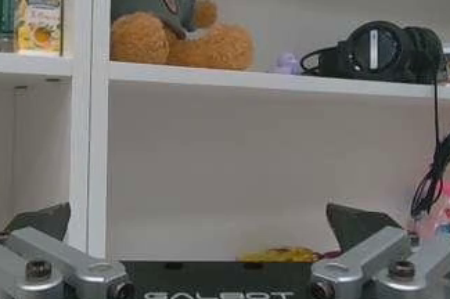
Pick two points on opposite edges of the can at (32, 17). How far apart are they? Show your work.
Real size ≈ 4.6 cm
Endpoints: (14, 17), (61, 17)
Size in pixels = 61 − 14 = 47 px
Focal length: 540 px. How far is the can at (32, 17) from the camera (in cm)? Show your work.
Distance from the camera = focal length × real size / size in pixels = 540 × 4.6 / 47 = 52.9 cm
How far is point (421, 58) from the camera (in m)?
0.803
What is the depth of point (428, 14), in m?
1.169
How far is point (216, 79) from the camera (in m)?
0.603
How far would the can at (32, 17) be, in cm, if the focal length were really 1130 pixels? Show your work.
Distance from the camera = focal length × real size / size in pixels = 1130 × 4.6 / 47 = 110.6 cm
